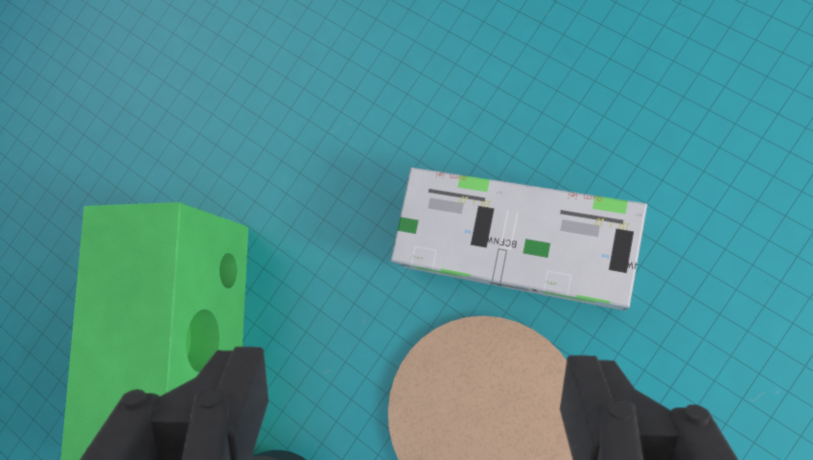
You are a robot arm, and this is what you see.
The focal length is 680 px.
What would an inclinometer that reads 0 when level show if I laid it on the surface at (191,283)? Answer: Approx. 90°
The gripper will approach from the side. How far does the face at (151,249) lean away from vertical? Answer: Approx. 90°
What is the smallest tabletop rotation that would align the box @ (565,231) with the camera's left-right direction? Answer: Approx. 12°
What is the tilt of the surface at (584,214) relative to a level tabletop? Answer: Approx. 0°
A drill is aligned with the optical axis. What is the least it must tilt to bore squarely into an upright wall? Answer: Approx. 73°
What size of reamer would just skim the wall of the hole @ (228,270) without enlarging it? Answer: Approx. 1.8 cm
